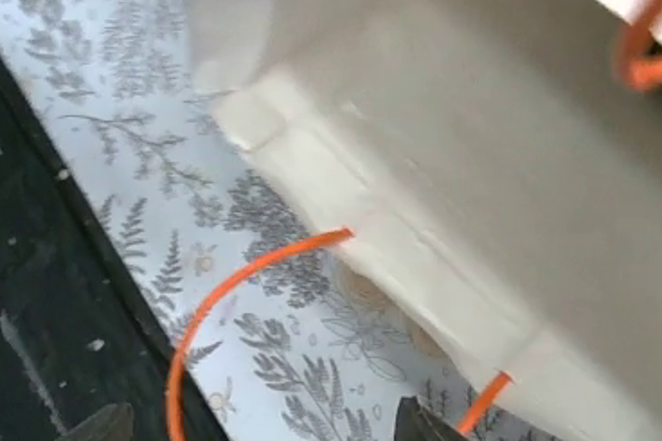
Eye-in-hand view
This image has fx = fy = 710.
the bag seen at column 599, row 243 lateral position vs fingertips ... Right by 12.1 cm.
gripper approach offset of the bag seen at column 599, row 243 ... 10.7 cm.
